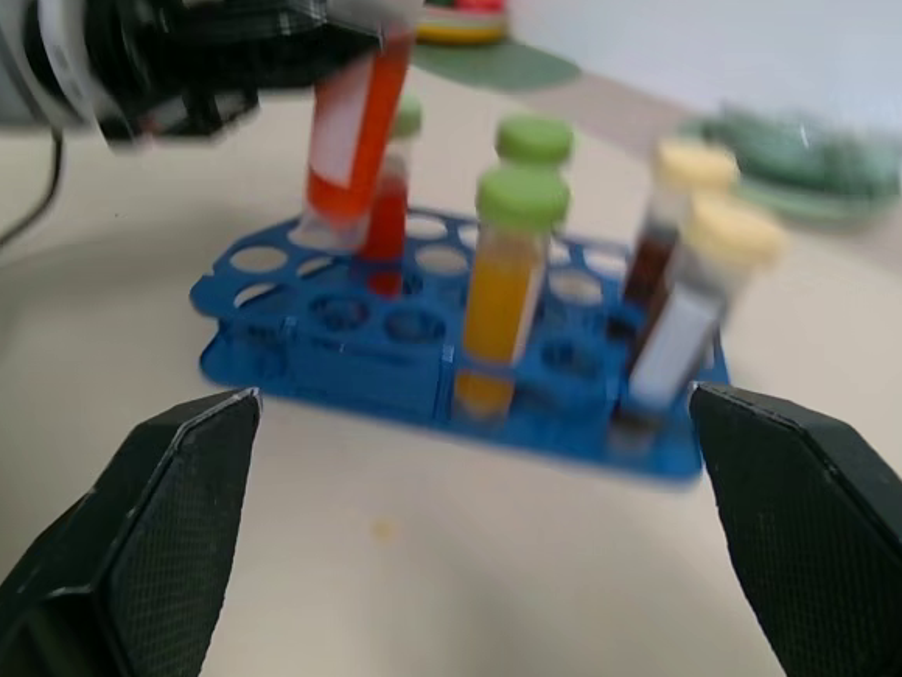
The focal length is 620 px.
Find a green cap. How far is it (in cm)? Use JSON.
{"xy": [524, 198], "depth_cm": 22.2}
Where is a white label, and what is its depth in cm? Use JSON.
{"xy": [341, 103], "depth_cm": 23.7}
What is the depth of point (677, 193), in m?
0.260
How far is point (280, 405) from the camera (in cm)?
28.7
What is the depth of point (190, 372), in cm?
29.9
